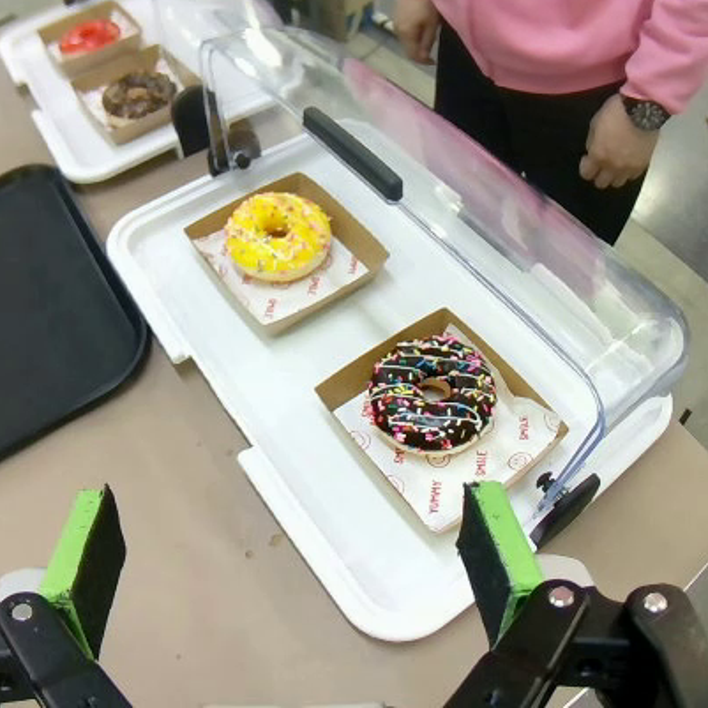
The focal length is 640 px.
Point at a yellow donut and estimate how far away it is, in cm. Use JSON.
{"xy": [278, 232], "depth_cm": 55.6}
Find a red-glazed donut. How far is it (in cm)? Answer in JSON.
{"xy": [89, 36], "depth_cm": 81.6}
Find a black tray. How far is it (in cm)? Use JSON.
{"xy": [6, 323], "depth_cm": 54.6}
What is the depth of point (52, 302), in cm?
55.6
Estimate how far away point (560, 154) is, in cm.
80.3
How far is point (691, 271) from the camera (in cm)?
159.7
